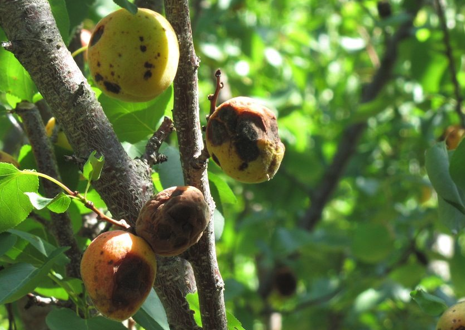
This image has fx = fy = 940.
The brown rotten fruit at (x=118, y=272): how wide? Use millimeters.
35mm.
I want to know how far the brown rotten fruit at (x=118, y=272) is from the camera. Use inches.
17.4in.
